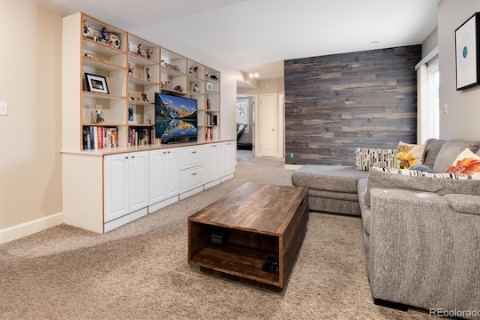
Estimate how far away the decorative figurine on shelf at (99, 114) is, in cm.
317.0
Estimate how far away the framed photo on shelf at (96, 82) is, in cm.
309.1
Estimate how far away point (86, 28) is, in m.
2.898
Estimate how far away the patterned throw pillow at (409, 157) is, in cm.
290.0
